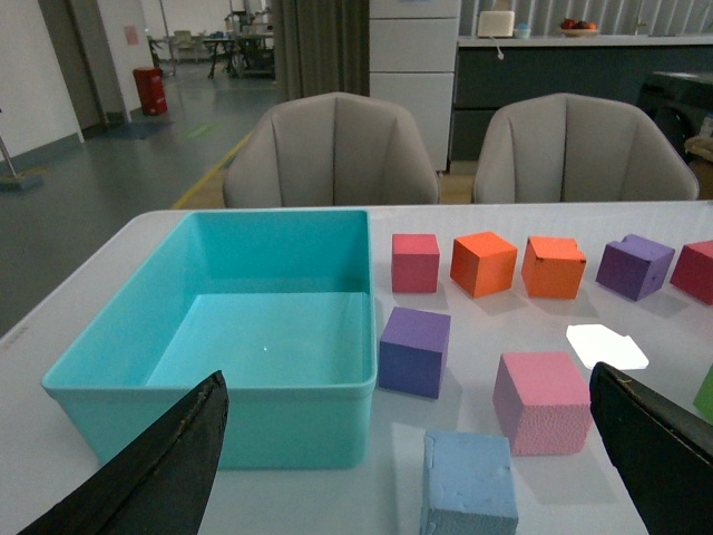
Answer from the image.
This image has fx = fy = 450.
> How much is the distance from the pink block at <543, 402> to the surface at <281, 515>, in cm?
21.8 cm
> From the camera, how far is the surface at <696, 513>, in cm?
7.3 cm
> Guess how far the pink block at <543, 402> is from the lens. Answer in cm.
34.1 cm
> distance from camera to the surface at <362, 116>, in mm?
1031 mm
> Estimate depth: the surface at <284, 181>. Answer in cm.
106.5 cm
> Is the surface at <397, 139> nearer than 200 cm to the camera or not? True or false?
true
